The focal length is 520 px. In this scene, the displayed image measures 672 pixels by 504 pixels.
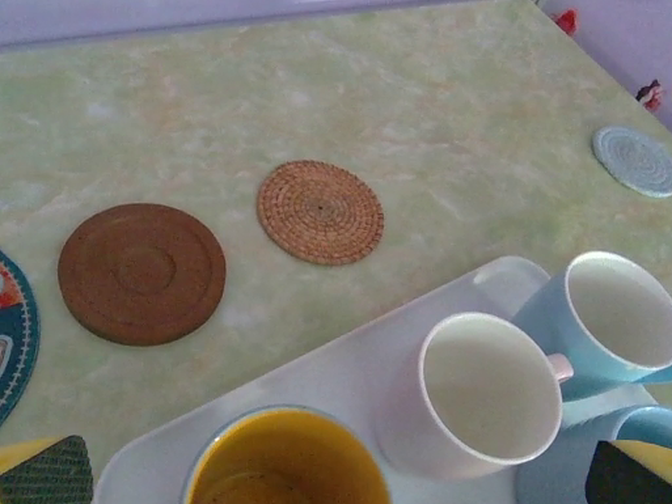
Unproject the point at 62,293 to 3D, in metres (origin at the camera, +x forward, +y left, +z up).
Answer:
(0.324, 0.175, -0.027)

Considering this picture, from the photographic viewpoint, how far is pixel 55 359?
309 mm

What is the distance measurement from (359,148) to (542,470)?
1.019 feet

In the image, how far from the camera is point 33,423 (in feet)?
0.939

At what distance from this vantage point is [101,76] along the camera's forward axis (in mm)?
453

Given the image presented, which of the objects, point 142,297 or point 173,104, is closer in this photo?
point 142,297

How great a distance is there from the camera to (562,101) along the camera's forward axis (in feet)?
2.093

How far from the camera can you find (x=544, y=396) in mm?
274

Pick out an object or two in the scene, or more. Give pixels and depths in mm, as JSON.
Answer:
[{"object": "white tray", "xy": [147, 475], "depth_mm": 283}]

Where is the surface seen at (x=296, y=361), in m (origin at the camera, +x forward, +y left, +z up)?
(0.339, 0.026, -0.073)

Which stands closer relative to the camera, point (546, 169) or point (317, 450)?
point (317, 450)

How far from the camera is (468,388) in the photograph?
0.325 metres

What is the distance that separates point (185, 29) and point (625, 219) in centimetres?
50.2

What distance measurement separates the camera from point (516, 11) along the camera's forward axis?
29.27 inches

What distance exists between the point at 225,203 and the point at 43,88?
0.604 ft

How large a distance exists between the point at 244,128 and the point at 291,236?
0.123 metres

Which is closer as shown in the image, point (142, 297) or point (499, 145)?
point (142, 297)

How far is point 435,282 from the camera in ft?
1.394
